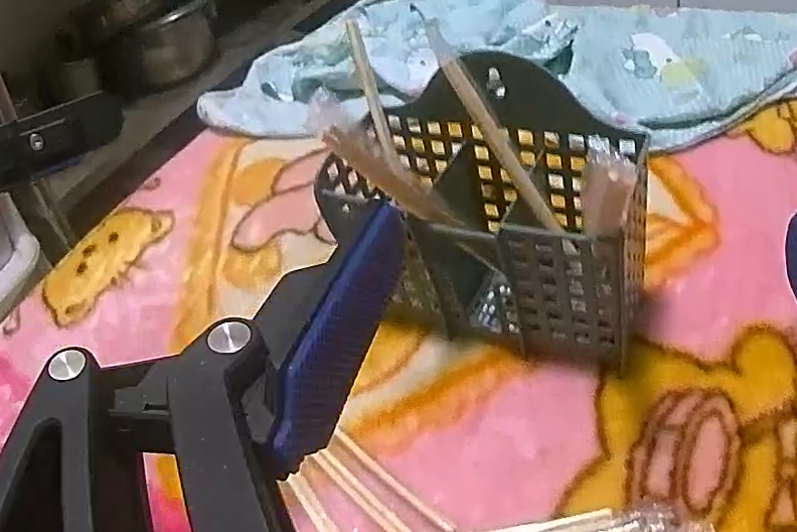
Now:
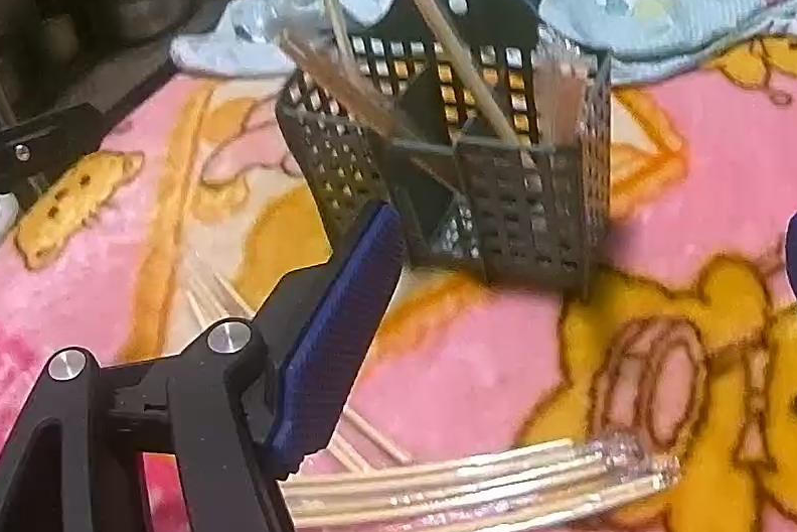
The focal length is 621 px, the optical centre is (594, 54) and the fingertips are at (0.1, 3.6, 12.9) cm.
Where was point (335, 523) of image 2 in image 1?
out of view
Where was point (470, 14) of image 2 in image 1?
[508, 98]
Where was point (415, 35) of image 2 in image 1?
[451, 115]
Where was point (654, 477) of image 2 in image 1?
out of view
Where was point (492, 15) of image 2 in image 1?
[530, 100]
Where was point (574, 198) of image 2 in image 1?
[614, 282]
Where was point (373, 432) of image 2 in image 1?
[417, 503]
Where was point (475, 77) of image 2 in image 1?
[511, 156]
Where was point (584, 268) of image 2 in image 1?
[621, 344]
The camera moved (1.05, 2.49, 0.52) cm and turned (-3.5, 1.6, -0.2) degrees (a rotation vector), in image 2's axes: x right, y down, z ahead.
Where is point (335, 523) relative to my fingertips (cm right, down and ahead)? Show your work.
Match in image 1: out of view, so can't triangulate
Depth by eye ≈ 19.7 cm
Right of the camera ≈ -11.4 cm
Down from the camera ≈ 20.7 cm
From the fingertips = (right, down, depth) − fingertips = (-11.4, 20.7, 19.7) − (0.1, 3.6, 12.9) = (-11.5, 17.1, 6.8) cm
Between the fingers? no
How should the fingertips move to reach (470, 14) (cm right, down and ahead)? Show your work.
Match in image 1: (508, 98)
Lens distortion: small
Without the rotation = (508, 98) rotated by (3.5, -1.6, 0.2) degrees = (490, 60)
Shift in y = 60 − 14 = 46 px
Pixels from centre = 60 − 54 = 6 px
Depth = (focal length × move down − pixels from centre × move ahead) / shift = (621 × 2.49 − 6 × 0.52) / 46 = (1546.29 − 3.12) / 46 = 1543.17 / 46 = 33.5 cm
Right of the camera = (x − centre x) × depth / focal length = (470 − 594) × 33.5 / 621 = -6.7 cm
Down from the camera = (y − centre y) × depth / focal length = (14 − 54) × 33.5 / 621 = -2.2 cm
From the fingertips = (right, down, depth) − fingertips = (-6.7, -2.2, 33.5) − (0.1, 3.6, 12.9) = (-6.8, -5.8, 20.6) cm
Between the fingers? no
